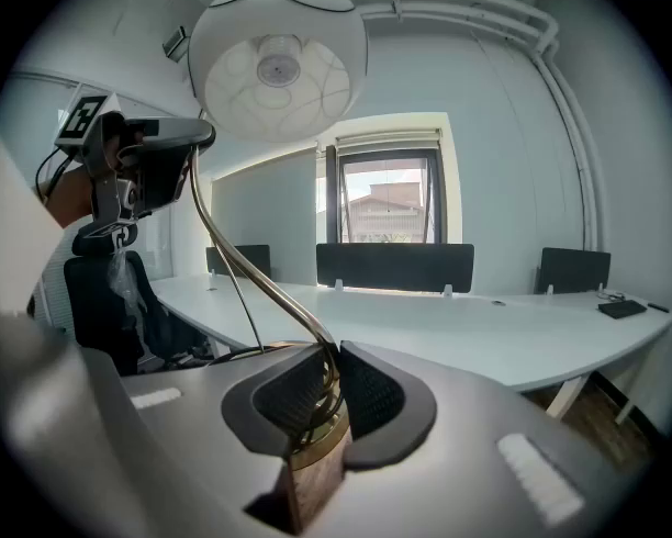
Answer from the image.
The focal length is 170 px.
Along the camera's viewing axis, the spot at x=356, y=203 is 76.8 cm out.
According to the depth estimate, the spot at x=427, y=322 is 30.0 cm from the camera.
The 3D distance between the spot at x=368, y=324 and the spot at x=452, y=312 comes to 20.5 cm.
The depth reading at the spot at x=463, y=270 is 35.9 cm.
